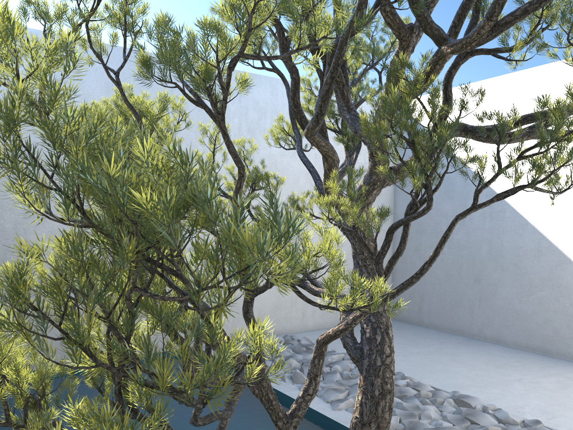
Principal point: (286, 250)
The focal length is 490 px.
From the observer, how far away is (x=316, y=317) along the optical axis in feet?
18.7

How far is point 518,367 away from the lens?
4336 mm

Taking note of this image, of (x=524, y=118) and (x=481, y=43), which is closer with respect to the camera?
(x=481, y=43)

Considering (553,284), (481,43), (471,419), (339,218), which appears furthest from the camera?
(553,284)

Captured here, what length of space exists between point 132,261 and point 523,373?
13.9ft

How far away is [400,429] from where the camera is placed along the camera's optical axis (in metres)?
3.01

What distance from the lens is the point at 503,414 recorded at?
3168 mm

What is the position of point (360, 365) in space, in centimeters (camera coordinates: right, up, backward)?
(32, -50, -214)

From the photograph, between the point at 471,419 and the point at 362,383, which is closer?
the point at 362,383

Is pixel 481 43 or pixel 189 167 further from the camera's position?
pixel 481 43

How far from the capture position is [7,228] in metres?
3.91

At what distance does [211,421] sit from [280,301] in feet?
14.5

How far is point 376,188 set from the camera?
205 cm

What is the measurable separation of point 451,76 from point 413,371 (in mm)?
2971

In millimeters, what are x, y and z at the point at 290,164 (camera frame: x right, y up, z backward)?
(40, 941, -5379)

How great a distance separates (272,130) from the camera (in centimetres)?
269

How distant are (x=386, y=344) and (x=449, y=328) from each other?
3840 mm

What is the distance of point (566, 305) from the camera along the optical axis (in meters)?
4.57

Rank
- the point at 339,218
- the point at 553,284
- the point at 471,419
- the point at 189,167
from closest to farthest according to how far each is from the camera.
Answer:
the point at 189,167, the point at 339,218, the point at 471,419, the point at 553,284

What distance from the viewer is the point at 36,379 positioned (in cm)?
134

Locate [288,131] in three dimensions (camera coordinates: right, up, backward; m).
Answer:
(0.01, 0.60, -2.49)

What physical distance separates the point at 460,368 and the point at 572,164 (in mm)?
3196

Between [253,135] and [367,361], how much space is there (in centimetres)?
349
